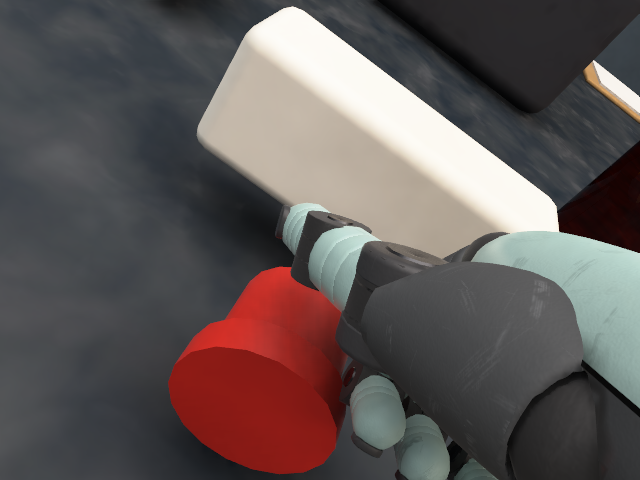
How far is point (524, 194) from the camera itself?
0.769 ft

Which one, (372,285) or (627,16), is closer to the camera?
(372,285)

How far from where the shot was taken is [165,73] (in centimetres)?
32.5

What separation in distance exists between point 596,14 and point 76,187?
1.804 ft

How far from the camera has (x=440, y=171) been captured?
0.212m

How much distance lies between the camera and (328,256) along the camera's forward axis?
0.126 meters

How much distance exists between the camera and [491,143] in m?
0.543

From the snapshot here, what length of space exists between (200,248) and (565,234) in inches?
6.94

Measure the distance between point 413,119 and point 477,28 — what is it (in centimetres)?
45.0

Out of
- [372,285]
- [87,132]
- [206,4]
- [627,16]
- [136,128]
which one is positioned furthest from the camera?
[627,16]

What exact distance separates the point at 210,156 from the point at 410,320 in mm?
225

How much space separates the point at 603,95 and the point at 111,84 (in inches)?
38.35

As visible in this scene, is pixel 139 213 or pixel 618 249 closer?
pixel 618 249

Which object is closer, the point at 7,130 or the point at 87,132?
the point at 7,130

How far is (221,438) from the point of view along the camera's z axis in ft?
0.569

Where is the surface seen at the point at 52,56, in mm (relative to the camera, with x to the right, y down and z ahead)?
(-133, -91, 282)

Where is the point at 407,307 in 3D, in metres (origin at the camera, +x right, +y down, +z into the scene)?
(0.015, 0.011, 0.095)

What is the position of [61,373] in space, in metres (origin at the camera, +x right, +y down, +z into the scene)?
(-0.084, 0.043, 0.183)

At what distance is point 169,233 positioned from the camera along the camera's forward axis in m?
0.247

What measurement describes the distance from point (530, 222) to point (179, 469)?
0.508 ft

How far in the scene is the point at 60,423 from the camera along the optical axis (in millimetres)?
173

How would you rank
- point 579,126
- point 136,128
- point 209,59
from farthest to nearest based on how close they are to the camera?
point 579,126 → point 209,59 → point 136,128

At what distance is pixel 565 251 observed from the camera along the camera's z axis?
0.310 feet
